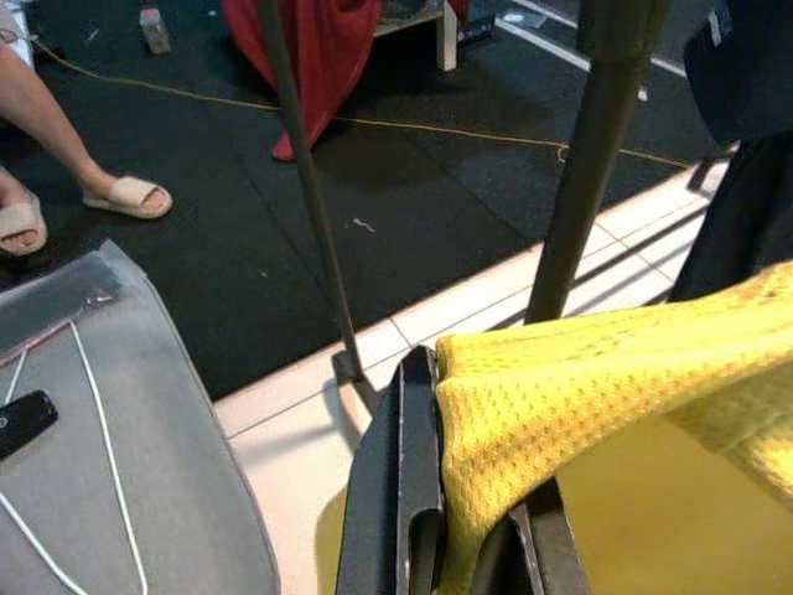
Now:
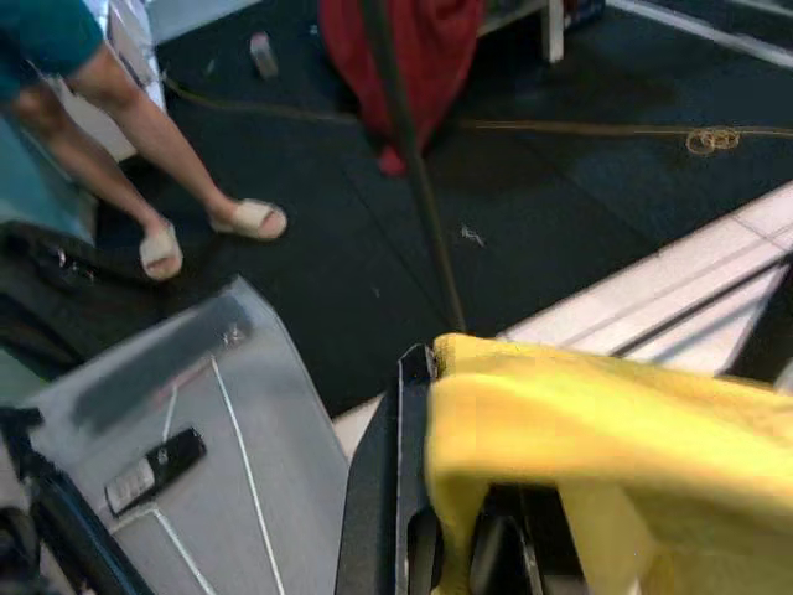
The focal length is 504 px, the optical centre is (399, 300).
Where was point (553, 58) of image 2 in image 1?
[447, 68]
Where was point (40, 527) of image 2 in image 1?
out of view
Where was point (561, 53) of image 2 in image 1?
[455, 64]
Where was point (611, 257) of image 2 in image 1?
[489, 250]
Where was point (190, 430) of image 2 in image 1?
[38, 394]
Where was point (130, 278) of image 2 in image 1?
out of view
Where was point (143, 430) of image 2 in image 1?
out of view
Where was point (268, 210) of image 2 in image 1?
[151, 187]
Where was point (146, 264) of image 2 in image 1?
[2, 236]
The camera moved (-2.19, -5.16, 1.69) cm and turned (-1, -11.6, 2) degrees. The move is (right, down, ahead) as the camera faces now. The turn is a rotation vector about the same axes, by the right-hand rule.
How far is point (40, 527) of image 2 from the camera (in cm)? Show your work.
Same point in image 1: out of view, so can't triangulate
Depth: about 53.0 cm
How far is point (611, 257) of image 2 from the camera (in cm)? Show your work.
Same point in image 1: (489, 250)
Lens distortion: small
With the camera's turn undone = (489, 250) rotated by (1, 11.6, -2) degrees = (598, 233)
Disparity in y = 233 - 257 = -24 px
Pixels from centre = 233 - 300 = -67 px
Depth = (focal length * move down - pixels from centre * move ahead) / disparity = (504 * (-5.16) - (-67) * 1.69) / (-24) = (-2600.64 - (-113.23)) / (-24) = -2487.41 / (-24) = 103.6 cm
